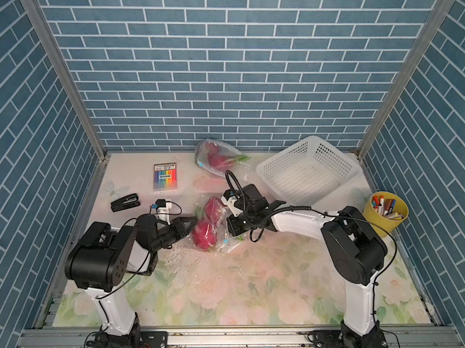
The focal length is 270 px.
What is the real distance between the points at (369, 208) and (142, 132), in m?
0.926
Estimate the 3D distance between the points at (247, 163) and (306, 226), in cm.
49.4
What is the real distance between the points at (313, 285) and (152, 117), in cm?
86.5
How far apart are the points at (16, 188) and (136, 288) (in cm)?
44.7
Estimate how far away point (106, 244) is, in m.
0.574
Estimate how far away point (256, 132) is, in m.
1.195
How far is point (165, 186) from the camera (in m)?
1.107
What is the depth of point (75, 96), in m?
1.014
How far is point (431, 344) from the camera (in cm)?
77.3
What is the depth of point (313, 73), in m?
0.982
